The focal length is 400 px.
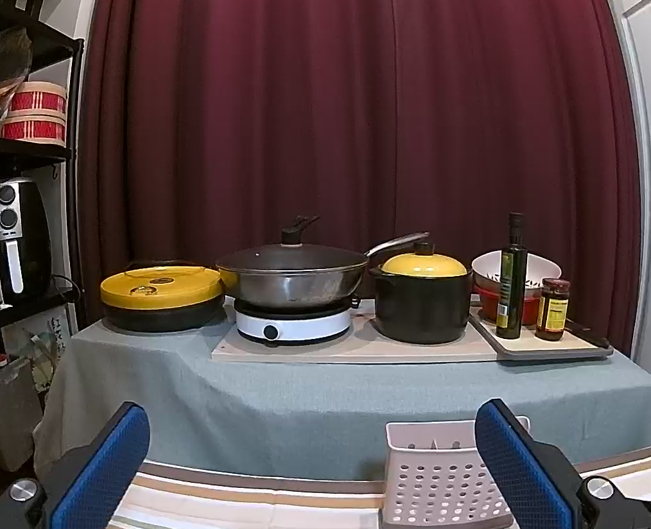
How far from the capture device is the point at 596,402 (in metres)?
0.61

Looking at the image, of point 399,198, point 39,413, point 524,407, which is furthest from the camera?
point 399,198

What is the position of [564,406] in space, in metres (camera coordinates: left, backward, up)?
(-0.452, -0.611, -0.257)

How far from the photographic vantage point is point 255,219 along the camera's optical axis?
1.18 metres

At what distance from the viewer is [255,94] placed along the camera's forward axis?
43.60 inches

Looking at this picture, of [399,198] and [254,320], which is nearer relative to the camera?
[254,320]

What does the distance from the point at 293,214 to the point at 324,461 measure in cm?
73.4

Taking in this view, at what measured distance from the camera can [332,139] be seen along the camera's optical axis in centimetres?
111.8

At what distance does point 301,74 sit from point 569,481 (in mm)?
1191

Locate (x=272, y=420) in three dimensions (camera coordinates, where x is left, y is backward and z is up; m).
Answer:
(0.092, -0.651, -0.273)

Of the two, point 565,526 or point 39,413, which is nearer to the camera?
point 565,526

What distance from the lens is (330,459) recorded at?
0.65m

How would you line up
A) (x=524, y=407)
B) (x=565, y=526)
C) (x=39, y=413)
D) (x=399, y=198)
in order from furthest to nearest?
(x=399, y=198)
(x=39, y=413)
(x=524, y=407)
(x=565, y=526)

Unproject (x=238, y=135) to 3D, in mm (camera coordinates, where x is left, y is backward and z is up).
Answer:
(256, -1121, 389)

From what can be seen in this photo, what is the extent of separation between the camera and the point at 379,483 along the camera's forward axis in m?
0.53

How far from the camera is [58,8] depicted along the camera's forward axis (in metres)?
0.91

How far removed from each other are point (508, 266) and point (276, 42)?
926mm

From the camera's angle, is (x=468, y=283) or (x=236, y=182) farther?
(x=236, y=182)

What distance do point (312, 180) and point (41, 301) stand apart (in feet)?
2.73

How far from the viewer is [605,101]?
0.87 m

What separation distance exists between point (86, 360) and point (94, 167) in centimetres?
66.2

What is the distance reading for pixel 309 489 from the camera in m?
0.52

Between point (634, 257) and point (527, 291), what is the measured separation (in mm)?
490
